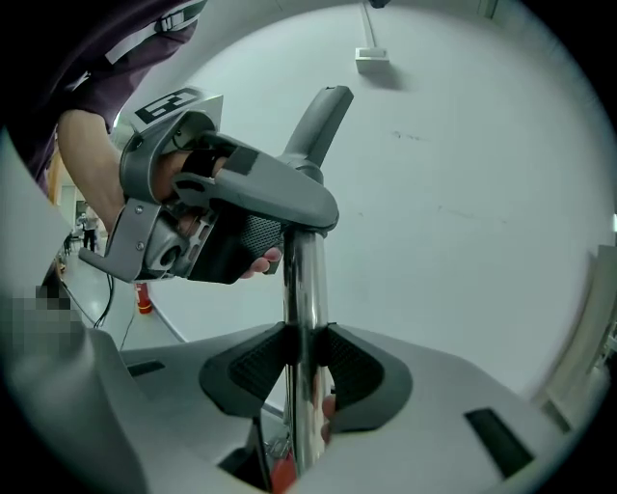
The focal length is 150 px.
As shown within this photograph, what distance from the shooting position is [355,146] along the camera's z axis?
26.9 cm

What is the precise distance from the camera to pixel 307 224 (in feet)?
0.30

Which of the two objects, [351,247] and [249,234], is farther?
[351,247]

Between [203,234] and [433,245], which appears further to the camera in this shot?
[433,245]

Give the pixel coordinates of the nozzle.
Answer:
(324, 116)

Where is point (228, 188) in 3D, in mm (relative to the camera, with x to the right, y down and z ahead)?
(-43, -32, 69)

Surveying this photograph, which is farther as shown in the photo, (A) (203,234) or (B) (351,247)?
(B) (351,247)

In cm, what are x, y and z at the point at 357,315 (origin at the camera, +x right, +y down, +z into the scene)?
(10.6, 14.7, 29.5)

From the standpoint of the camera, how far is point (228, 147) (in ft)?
0.25

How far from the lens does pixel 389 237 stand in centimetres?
26.3

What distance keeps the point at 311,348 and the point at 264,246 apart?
9.2 cm

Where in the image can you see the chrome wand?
[304,290]

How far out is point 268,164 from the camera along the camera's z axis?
0.07m

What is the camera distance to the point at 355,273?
11.47 inches

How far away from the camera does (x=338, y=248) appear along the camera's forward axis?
0.30 metres

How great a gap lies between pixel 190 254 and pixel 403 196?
0.34m

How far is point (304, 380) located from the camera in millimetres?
93

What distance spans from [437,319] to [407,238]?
0.20 meters
